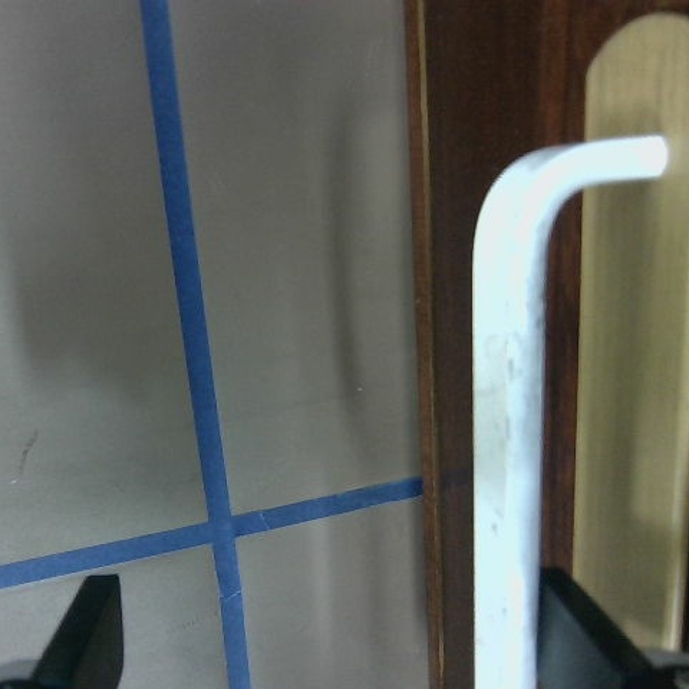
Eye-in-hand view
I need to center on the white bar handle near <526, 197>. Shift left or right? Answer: right
